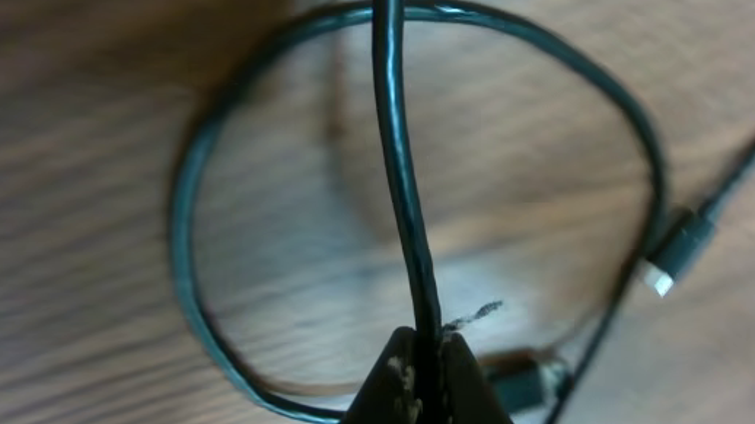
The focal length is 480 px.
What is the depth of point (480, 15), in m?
0.11
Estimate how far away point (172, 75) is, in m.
0.10
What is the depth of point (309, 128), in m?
0.11
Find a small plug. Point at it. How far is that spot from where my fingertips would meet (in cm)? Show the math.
Where the fingertips would meet: pixel (430, 354), depth ~ 9.5 cm
Small plug: pixel (685, 241), depth ~ 16.6 cm
Ahead = object depth - fingertip depth = 16.6 - 9.5 = 7.1 cm
Right of the fingertips ~ 8.9 cm
Down from the fingertips ~ -1.5 cm
Straight-line distance = sqrt(ahead**2 + right**2 + down**2) = sqrt(7.1**2 + 8.9**2 + (-1.5)**2) = 11.5 cm
